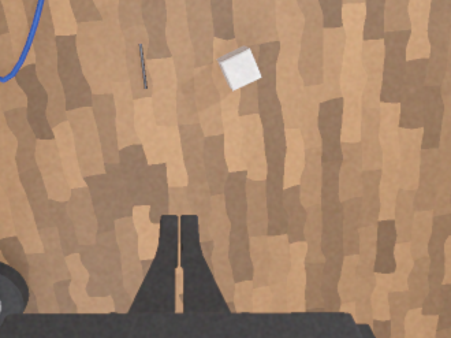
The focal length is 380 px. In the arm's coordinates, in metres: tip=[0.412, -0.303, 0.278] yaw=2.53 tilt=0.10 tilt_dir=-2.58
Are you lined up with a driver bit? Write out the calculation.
Driver bit: pixel (142, 65)
Going straight down, the gripper lands at: (170, 96)
Error right in the picture ~ -0.027 m
Error up in the picture ~ 0.031 m
Picture right, in the arm's axes = (cos(yaw), sin(yaw)) = (cos(2.53), sin(2.53)) = (-0.819, 0.574)
Picture up, in the arm's axes = (-sin(yaw), cos(yaw)) = (-0.574, -0.819)
Move = error right * picture right + error up * picture up = -0.027 * (-0.819, 0.574) + 0.031 * (-0.574, -0.819) = (0.004, -0.041) m
Goal = tip + move = (0.412, -0.303) + (0.004, -0.041) = (0.416, -0.344) m
Length of the move = sqrt(0.004**2 + (-0.041)**2) = 0.041 m
Lined up (within 0.02 m)? 0.041 >= 0.02, so no
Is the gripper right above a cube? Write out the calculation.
Cube: pixel (239, 67)
Going straight down, the gripper lands at: (170, 96)
Error right in the picture ~ 0.062 m
Error up in the picture ~ 0.033 m
Picture right, in the arm's axes = (cos(yaw), sin(yaw)) = (cos(2.53), sin(2.53)) = (-0.819, 0.574)
Picture up, in the arm's axes = (-sin(yaw), cos(yaw)) = (-0.574, -0.819)
Move = error right * picture right + error up * picture up = 0.062 * (-0.819, 0.574) + 0.033 * (-0.574, -0.819) = (-0.070, 0.009) m
Goal = tip + move = (0.412, -0.303) + (-0.070, 0.009) = (0.342, -0.294) m
Length of the move = sqrt((-0.070)**2 + 0.009**2) = 0.071 m
Lined up (within 0.02 m)? 0.071 >= 0.02, so no
